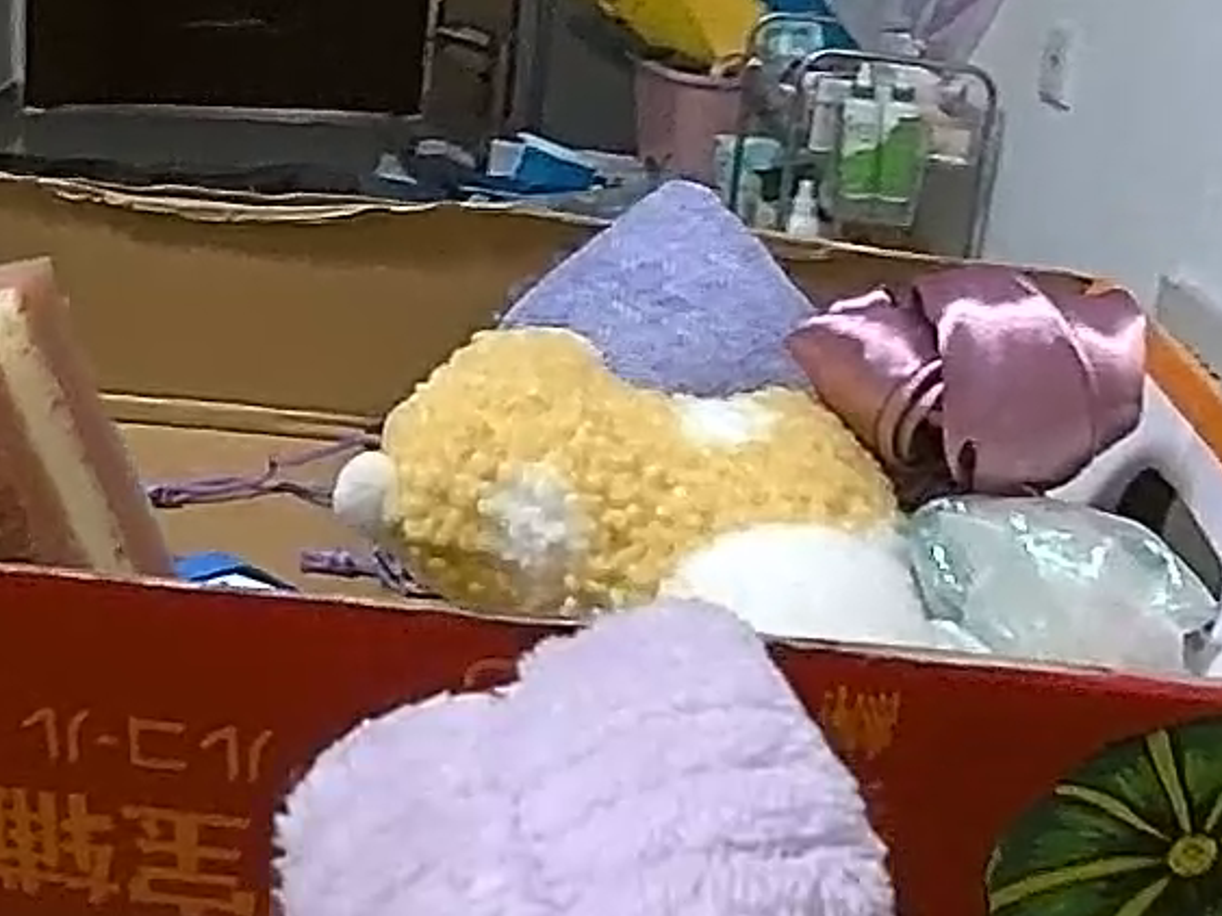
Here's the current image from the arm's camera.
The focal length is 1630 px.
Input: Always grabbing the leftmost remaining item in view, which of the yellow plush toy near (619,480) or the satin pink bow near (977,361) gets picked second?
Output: the satin pink bow
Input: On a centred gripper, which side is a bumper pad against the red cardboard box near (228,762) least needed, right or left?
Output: right
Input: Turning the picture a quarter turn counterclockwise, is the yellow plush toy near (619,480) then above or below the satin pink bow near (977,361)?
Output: below
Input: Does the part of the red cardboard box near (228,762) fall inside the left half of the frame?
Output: yes
